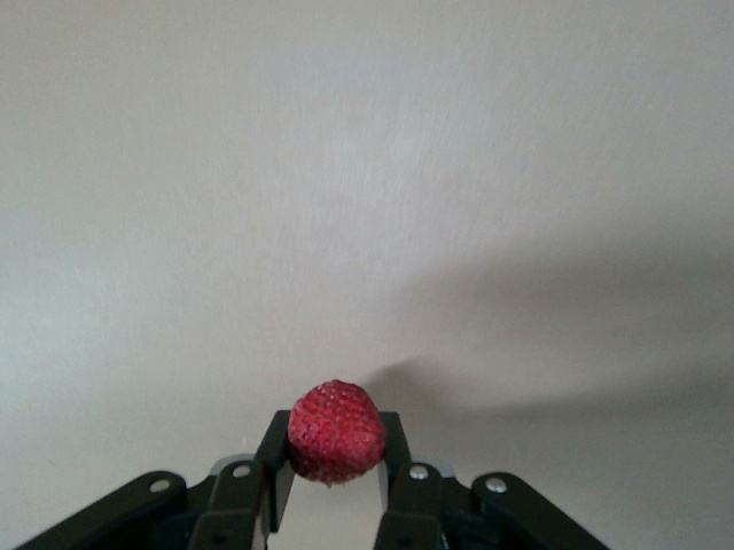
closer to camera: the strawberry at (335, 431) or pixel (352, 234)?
The strawberry at (335, 431)

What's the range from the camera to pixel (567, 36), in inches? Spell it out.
Six inches

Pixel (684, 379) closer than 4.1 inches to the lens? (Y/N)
N

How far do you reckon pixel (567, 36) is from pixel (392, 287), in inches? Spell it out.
Four inches

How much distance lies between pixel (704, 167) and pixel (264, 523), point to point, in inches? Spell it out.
Seven inches

